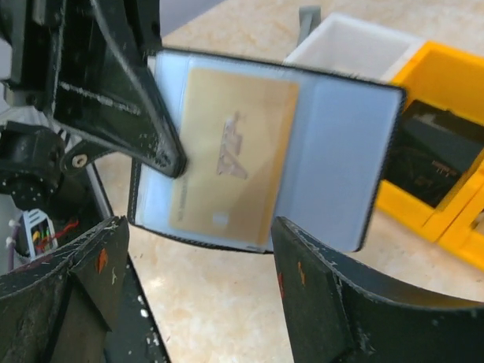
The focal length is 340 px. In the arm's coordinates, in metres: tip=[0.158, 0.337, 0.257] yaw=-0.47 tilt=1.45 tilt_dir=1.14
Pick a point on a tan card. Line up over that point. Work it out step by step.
Tan card: pixel (237, 106)
Going straight down, the gripper lands at: (267, 322)
Offset right in the image ~ 0.022 m, after correcting for the viewing angle (in raw pixels, the point is left of the landing spot)
Offset up in the image ~ 0.054 m
Image right, in the arm's axes = (cos(yaw), sin(yaw)) = (cos(-0.47), sin(-0.47)) = (0.892, -0.453)
Image up, in the arm's axes = (-sin(yaw), cos(yaw)) = (0.453, 0.892)
Move = offset right * image right + offset up * image up = 0.022 * (0.892, -0.453) + 0.054 * (0.453, 0.892) = (0.044, 0.038) m
Goal = tip + move = (0.158, 0.337) + (0.044, 0.038) = (0.202, 0.375) m
Length of the move = sqrt(0.044**2 + 0.038**2) = 0.058 m
Lined up before the move (within 0.02 m)? 0.058 >= 0.02, so no
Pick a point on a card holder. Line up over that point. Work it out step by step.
Card holder: pixel (286, 127)
Going straight down, the gripper lands at: (267, 322)
Offset right in the image ~ 0.043 m
Offset up in the image ~ 0.048 m
Image right, in the arm's axes = (cos(yaw), sin(yaw)) = (cos(-0.47), sin(-0.47)) = (0.892, -0.453)
Image up, in the arm's axes = (-sin(yaw), cos(yaw)) = (0.453, 0.892)
Move = offset right * image right + offset up * image up = 0.043 * (0.892, -0.453) + 0.048 * (0.453, 0.892) = (0.060, 0.023) m
Goal = tip + move = (0.158, 0.337) + (0.060, 0.023) = (0.218, 0.360) m
Length of the move = sqrt(0.060**2 + 0.023**2) = 0.064 m
Lined up before the move (within 0.02 m)? 0.064 >= 0.02, so no
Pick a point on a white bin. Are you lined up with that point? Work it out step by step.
White bin: pixel (353, 47)
Going straight down, the gripper lands at: (267, 322)
Offset right in the image ~ 0.148 m
Offset up in the image ~ 0.313 m
Image right, in the arm's axes = (cos(yaw), sin(yaw)) = (cos(-0.47), sin(-0.47)) = (0.892, -0.453)
Image up, in the arm's axes = (-sin(yaw), cos(yaw)) = (0.453, 0.892)
Move = offset right * image right + offset up * image up = 0.148 * (0.892, -0.453) + 0.313 * (0.453, 0.892) = (0.274, 0.212) m
Goal = tip + move = (0.158, 0.337) + (0.274, 0.212) = (0.432, 0.549) m
Length of the move = sqrt(0.274**2 + 0.212**2) = 0.346 m
Lined up (within 0.02 m)? 0.346 >= 0.02, so no
